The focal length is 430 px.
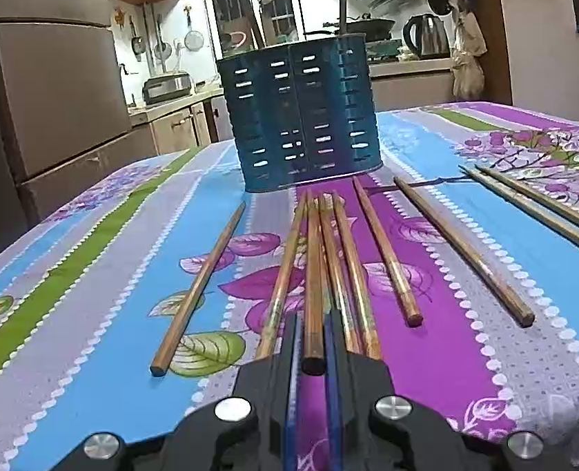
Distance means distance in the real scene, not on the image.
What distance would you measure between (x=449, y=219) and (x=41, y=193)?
824 millimetres

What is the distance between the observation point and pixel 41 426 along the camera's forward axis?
153 millimetres

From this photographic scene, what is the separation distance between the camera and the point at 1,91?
0.685m

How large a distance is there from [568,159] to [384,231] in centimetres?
22.8

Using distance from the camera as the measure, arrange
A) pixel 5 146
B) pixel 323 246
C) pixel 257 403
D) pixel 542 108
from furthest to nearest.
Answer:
pixel 542 108 → pixel 5 146 → pixel 323 246 → pixel 257 403

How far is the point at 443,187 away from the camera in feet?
1.097

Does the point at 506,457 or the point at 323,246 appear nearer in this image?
the point at 506,457

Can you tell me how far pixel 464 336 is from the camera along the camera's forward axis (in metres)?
0.162

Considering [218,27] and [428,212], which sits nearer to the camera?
[428,212]

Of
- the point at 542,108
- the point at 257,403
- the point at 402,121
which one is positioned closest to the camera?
the point at 257,403

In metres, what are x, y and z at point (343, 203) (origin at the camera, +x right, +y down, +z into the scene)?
(0.044, -0.026, 0.346)

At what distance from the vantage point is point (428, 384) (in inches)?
5.60

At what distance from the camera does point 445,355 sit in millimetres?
156

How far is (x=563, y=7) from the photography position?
1193 mm

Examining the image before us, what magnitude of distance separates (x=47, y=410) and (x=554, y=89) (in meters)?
1.722

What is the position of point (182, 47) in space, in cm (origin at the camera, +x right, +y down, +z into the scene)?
(-91.0, -155.7, 321.4)

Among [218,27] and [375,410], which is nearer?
[375,410]

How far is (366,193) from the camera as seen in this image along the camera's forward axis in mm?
361

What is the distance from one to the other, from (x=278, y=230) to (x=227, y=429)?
0.830 feet

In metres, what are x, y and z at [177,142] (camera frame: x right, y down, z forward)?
(-0.534, -0.437, 1.933)

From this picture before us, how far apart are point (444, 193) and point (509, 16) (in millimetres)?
1325

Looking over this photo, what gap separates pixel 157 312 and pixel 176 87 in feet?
10.134

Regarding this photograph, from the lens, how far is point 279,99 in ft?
1.296
